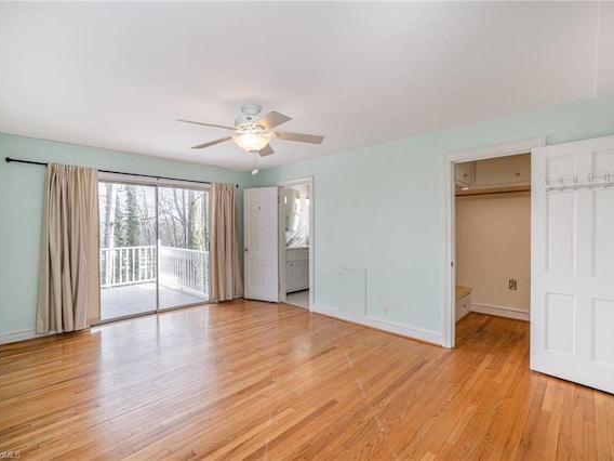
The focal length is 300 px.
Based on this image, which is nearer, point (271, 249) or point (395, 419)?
point (395, 419)

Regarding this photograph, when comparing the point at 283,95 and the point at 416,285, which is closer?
the point at 283,95

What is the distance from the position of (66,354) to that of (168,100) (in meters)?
2.96

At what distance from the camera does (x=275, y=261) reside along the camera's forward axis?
5.49 metres

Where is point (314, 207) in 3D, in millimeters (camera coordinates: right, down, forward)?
(129, -384, 4973)

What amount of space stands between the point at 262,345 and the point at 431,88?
3149 mm

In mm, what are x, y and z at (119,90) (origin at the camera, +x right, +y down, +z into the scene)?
(-1495, -1121, 2476)

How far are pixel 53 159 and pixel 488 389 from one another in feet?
18.2

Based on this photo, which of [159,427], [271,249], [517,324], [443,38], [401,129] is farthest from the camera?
[271,249]

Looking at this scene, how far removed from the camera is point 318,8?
1500 mm

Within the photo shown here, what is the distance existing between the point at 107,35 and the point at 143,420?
2.52 metres

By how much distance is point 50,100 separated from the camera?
2.73 m

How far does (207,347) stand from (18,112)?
9.86 feet

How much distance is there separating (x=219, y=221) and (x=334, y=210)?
2253mm

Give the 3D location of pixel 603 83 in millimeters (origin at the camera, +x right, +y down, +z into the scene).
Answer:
(2275, -1120, 2182)

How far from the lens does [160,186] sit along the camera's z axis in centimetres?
510

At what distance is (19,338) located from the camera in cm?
382

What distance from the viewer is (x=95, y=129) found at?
11.5 ft

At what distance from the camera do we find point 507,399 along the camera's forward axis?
232 cm

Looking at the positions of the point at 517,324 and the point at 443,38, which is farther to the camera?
the point at 517,324

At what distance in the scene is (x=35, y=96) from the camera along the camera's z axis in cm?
266

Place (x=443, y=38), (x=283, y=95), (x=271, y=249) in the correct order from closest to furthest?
(x=443, y=38), (x=283, y=95), (x=271, y=249)

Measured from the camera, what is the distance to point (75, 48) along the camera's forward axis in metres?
1.90
